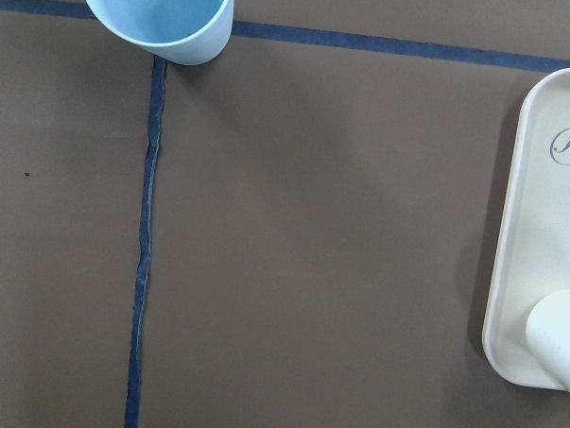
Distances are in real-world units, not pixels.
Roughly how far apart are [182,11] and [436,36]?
0.170 metres

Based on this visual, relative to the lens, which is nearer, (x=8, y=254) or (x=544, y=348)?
(x=544, y=348)

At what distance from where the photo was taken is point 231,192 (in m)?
0.305

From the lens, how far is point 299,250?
1.012ft

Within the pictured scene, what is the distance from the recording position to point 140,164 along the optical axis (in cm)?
30.3

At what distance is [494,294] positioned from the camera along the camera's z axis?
30.6cm

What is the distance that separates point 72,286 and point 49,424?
0.341 ft

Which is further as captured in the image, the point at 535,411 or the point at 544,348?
the point at 535,411

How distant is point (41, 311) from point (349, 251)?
22.1cm

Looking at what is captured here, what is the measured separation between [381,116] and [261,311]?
15.9 cm

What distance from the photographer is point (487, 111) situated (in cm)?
30.2

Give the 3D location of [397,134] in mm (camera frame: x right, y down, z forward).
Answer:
(77, -55, 303)

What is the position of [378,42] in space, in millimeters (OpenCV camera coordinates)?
(63, -116, 298)

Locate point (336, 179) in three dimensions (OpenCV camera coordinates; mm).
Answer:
(36, -24, 305)

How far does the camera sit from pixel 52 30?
29.5cm

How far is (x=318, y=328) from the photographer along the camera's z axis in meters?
0.313

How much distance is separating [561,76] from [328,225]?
0.184 m

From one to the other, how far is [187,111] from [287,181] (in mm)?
83

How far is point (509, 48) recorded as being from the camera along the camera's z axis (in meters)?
0.299

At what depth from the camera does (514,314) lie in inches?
12.26
